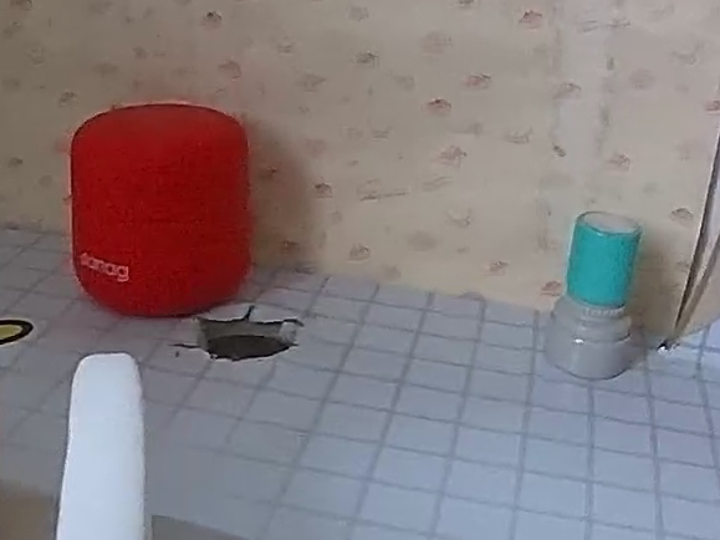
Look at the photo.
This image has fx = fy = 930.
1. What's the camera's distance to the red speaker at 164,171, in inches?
Close to 14.6 inches.
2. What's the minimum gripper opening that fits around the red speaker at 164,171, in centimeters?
Close to 7.7 centimeters.
